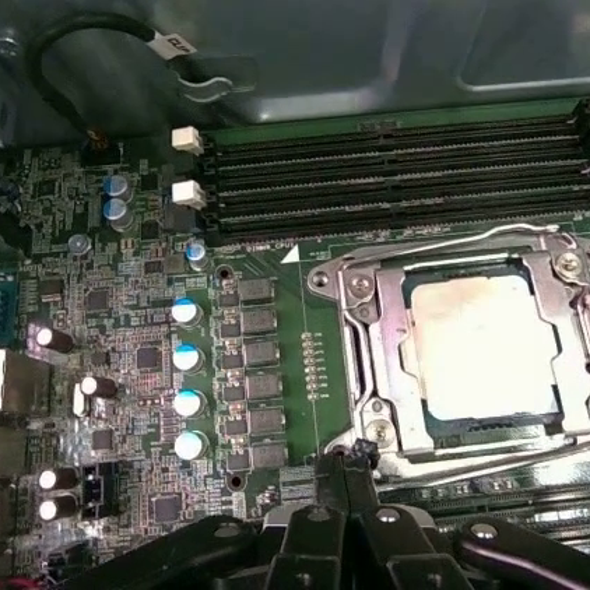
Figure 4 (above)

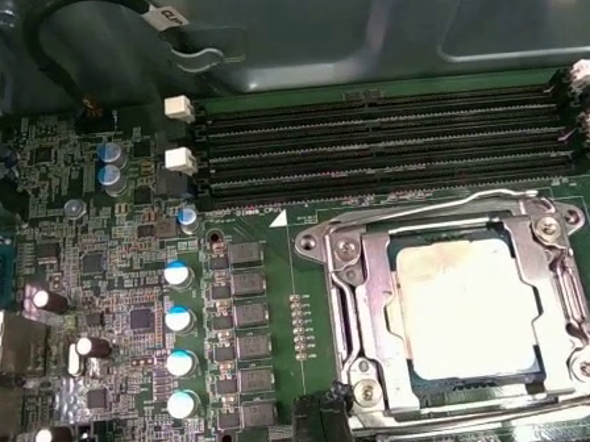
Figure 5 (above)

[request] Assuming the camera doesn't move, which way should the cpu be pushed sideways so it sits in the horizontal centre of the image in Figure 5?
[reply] left
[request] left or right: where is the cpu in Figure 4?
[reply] right
